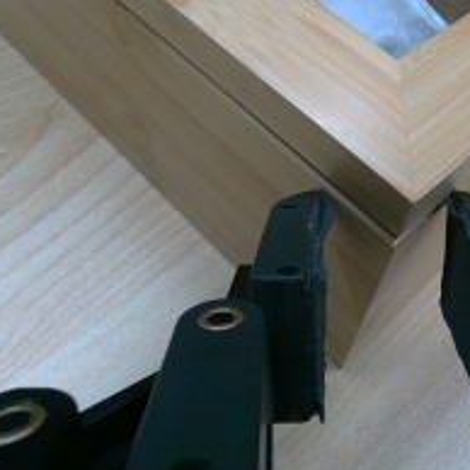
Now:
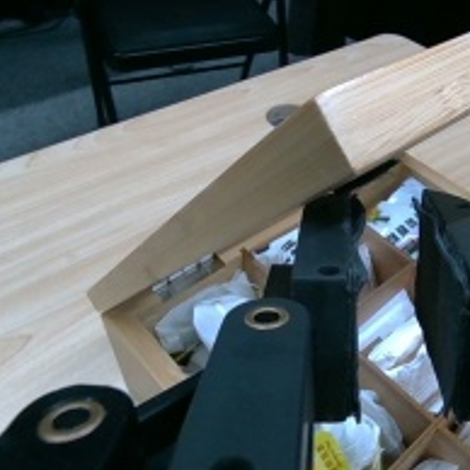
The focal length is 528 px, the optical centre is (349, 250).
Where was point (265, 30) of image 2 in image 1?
out of view
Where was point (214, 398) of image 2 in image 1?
on the gripper
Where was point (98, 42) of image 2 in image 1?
out of view
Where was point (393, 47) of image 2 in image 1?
out of view
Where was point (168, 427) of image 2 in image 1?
on the gripper
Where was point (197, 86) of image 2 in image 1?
out of view
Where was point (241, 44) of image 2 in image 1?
out of view
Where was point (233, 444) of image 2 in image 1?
on the gripper
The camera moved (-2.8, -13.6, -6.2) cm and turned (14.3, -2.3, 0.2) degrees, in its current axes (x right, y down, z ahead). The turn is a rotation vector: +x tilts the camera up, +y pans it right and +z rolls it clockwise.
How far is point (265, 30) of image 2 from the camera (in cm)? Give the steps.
In image 1: out of view, so can't triangulate
Depth by eye ~ 122.1 cm
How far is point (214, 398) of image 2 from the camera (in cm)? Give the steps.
In image 1: it moves with the camera, so can't triangulate
Depth by eye ~ 6.0 cm
